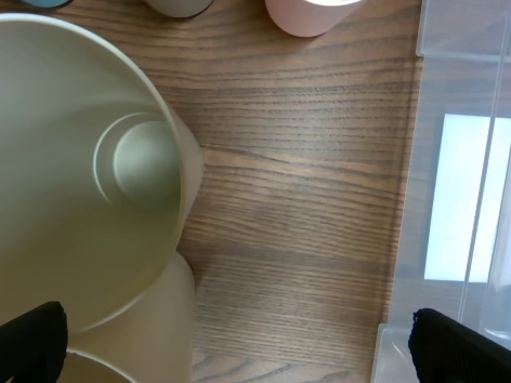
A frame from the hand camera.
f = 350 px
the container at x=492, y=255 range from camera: 10.4 in
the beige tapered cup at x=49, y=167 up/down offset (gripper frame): 0.2 in up
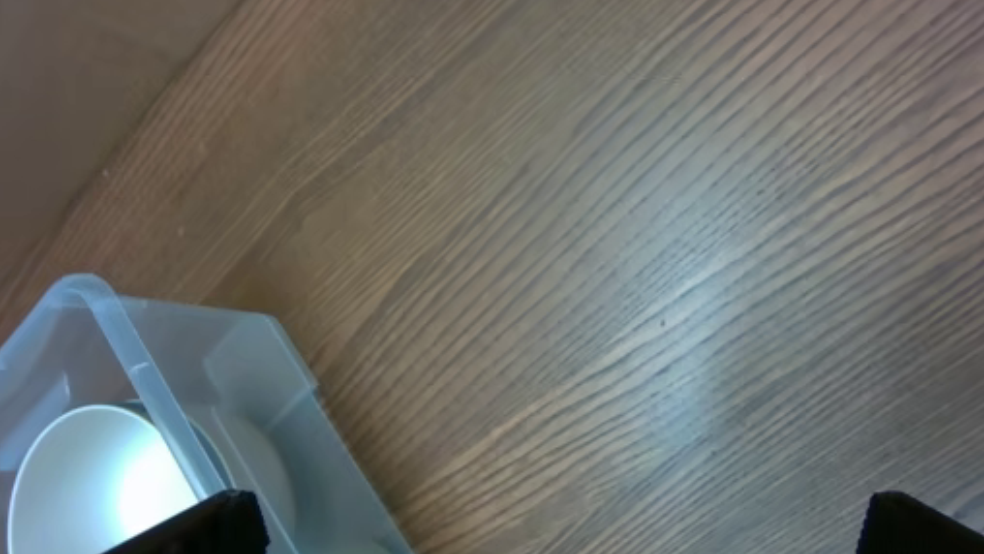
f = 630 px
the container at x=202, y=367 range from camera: 14.8 in
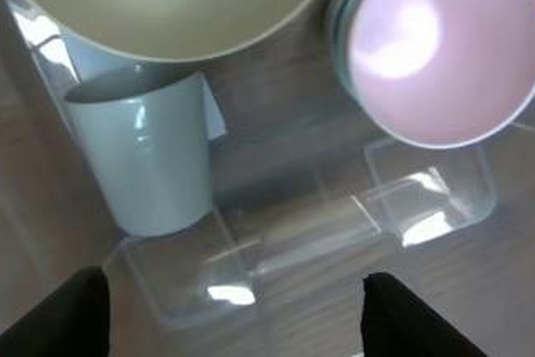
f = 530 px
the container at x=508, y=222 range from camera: 13.8 in
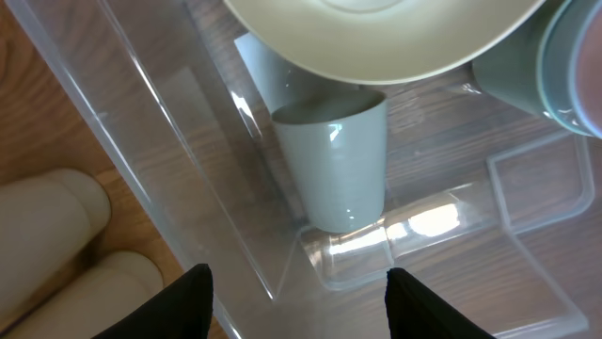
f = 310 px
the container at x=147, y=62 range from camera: 9.5 in
